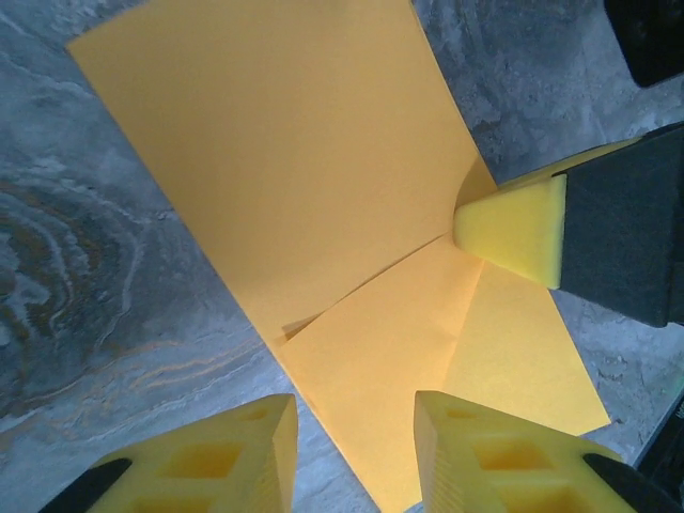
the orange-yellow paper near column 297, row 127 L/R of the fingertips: Left
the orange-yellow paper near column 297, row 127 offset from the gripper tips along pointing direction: 70 mm
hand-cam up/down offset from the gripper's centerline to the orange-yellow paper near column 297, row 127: Up: 51 mm
